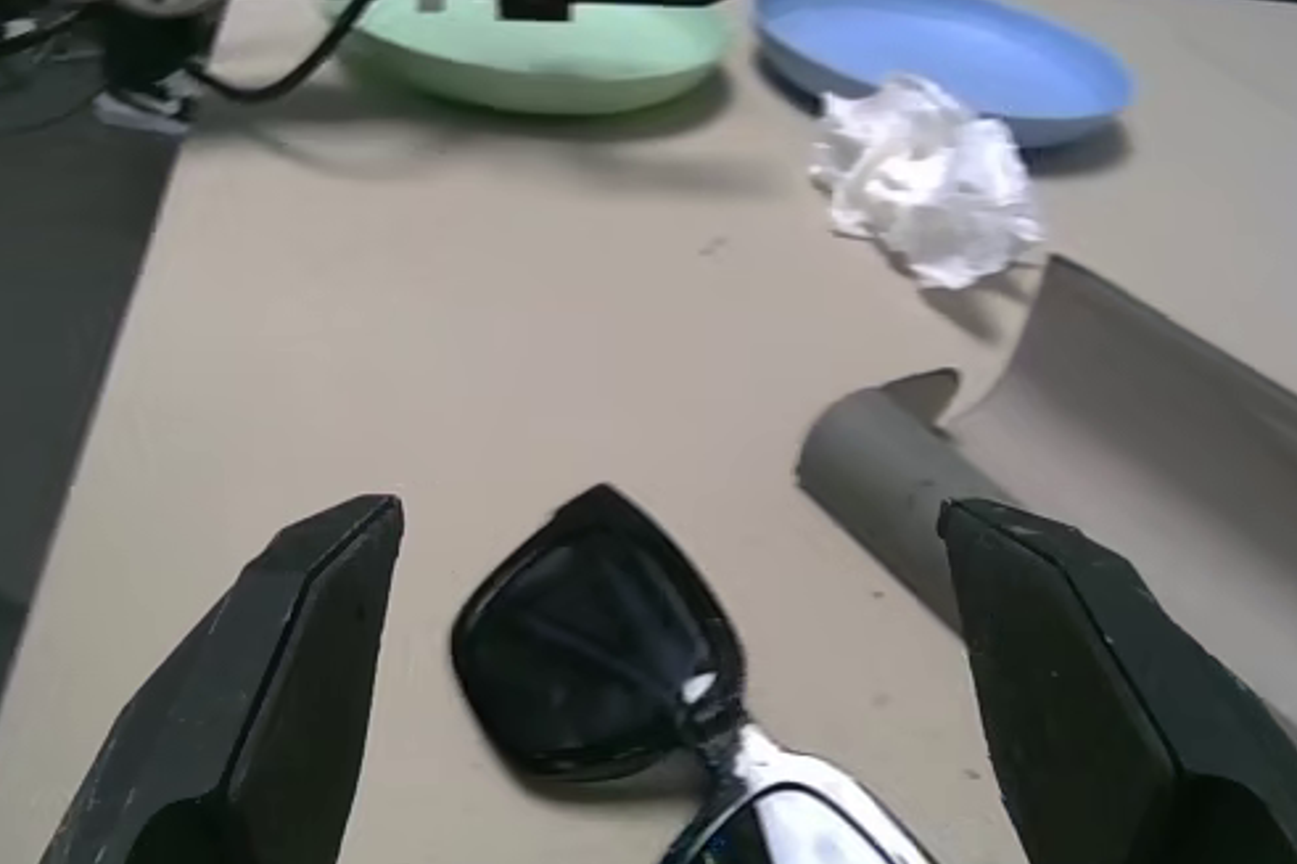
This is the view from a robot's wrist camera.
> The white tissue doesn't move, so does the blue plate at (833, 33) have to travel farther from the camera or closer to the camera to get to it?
closer
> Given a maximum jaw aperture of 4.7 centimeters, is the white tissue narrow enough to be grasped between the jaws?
no
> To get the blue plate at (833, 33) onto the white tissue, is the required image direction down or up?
down
